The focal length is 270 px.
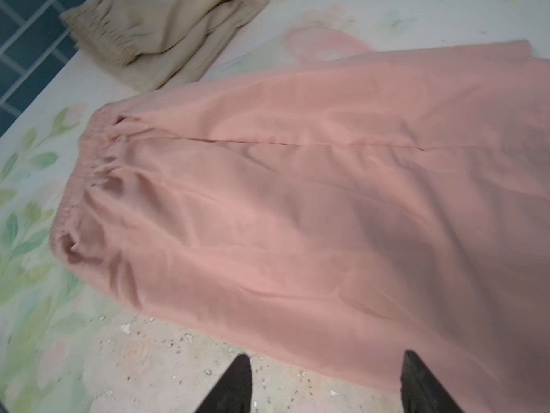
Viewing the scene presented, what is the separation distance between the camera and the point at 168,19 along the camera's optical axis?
43.9cm

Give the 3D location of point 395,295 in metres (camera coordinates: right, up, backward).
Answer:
(0.107, -0.073, -0.226)

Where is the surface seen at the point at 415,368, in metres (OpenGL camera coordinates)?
(0.045, -0.048, -0.080)

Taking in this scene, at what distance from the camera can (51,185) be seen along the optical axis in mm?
443

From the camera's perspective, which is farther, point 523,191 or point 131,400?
point 131,400

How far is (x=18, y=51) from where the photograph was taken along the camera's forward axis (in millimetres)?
554

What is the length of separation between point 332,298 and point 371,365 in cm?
6.1

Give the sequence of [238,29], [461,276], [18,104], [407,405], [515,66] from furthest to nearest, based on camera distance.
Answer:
[18,104]
[238,29]
[515,66]
[461,276]
[407,405]

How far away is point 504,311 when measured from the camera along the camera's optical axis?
19.8 centimetres

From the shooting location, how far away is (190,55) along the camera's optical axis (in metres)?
0.44

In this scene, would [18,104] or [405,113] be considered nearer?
[405,113]

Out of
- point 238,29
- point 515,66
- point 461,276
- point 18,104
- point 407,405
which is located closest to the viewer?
point 407,405

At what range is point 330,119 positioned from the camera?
294mm

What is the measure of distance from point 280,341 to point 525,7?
1.523ft

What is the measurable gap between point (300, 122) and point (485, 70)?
0.663ft

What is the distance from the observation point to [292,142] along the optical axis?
31.1 cm

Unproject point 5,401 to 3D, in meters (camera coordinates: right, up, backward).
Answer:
(-0.278, -0.190, -0.338)

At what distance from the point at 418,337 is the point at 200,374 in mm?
204

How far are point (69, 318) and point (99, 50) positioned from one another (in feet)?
1.22

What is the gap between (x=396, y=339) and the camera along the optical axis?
0.22 m

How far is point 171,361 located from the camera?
289mm

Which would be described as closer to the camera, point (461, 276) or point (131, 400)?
point (461, 276)

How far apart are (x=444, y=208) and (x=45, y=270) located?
1.542 feet
